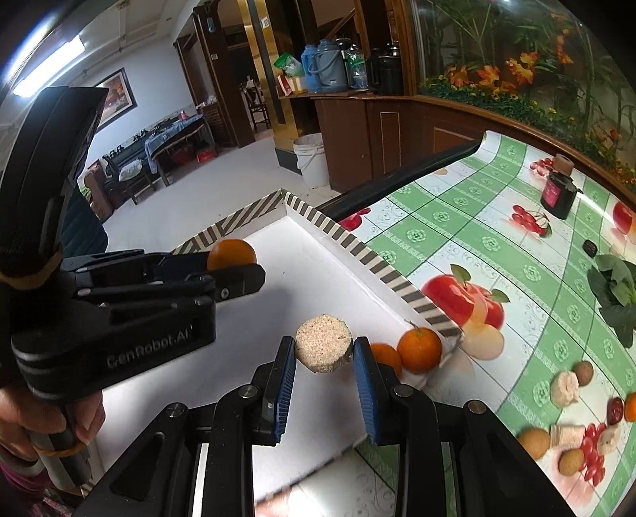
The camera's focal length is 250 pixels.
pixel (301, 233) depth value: 10.1 inches.
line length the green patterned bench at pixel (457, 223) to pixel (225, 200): 85.3 inches.
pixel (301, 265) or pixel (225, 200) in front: Pixel (301, 265).
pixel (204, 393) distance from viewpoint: 6.4 inches.
